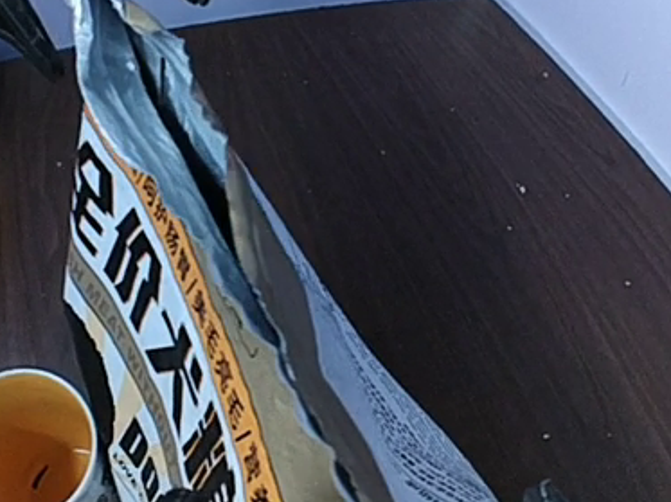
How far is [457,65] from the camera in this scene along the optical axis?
2.282 feet

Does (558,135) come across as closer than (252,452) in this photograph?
No

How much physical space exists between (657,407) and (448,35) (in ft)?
1.701

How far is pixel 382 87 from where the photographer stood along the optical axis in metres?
0.656

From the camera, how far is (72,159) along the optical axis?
55.2 cm

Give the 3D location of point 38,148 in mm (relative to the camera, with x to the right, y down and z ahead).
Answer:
(-299, -98, 558)

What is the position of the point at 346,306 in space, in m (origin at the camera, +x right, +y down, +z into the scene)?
(0.008, 0.044, 0.482)

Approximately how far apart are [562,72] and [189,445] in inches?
26.63

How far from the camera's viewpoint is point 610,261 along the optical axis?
1.741 feet

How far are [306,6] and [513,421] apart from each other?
0.623 metres

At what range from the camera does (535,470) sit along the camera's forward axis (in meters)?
0.408

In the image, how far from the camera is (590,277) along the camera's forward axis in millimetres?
518

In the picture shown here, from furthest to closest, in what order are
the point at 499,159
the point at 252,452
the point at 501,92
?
1. the point at 501,92
2. the point at 499,159
3. the point at 252,452

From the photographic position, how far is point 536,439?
42.2 cm

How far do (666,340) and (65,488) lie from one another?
0.490 meters

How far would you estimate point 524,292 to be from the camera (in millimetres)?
504

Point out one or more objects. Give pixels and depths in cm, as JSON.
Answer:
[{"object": "mug", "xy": [22, 456], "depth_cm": 34.5}]

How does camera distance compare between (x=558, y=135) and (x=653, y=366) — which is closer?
(x=653, y=366)
